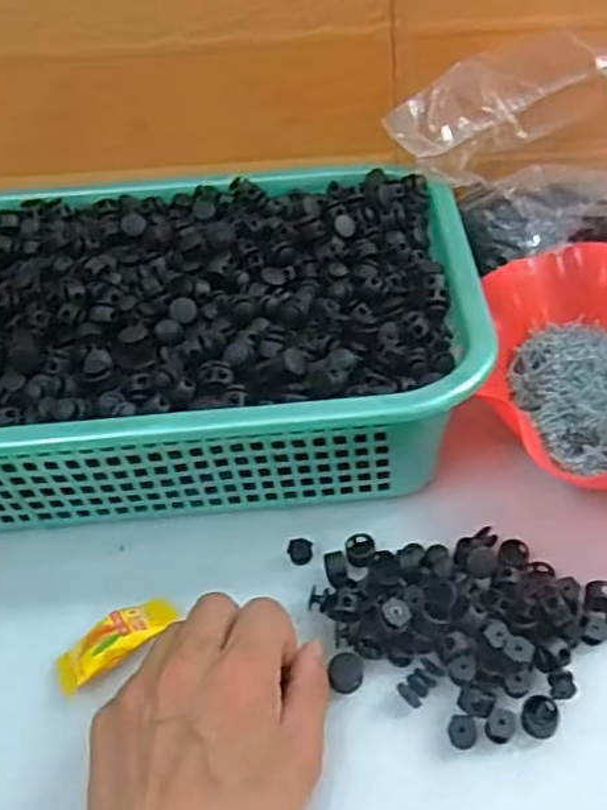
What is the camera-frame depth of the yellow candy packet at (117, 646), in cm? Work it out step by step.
Edge pixels: (58, 685), (169, 601)
Actual size across the view ≈ 6.9 cm
Apparent size = sqrt((169 - 58)^2 + (685 - 601)^2) = 139 px
Focal length ≈ 760 px
Distance = focal length * actual size / apparent size = 760 * 6.9 / 139 = 37.7 cm
